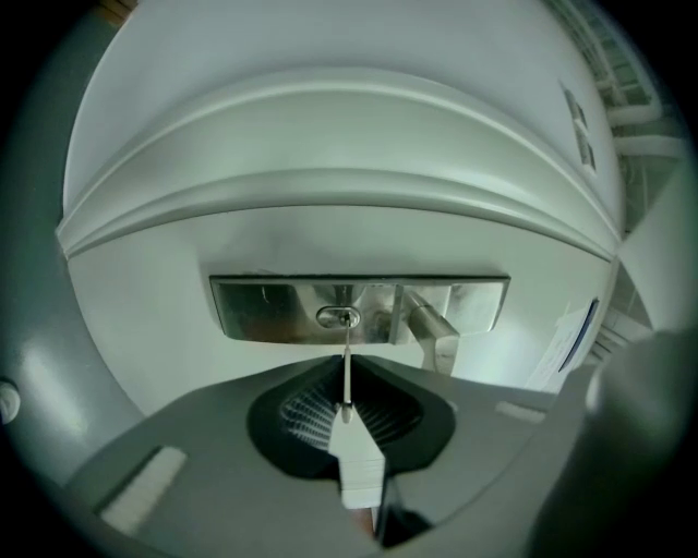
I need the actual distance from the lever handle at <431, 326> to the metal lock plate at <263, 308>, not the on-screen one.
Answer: Close to 14.5 cm.
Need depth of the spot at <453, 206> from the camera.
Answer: Depth: 12.2 cm.
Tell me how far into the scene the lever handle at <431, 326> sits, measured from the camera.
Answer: Its depth is about 12.3 cm.
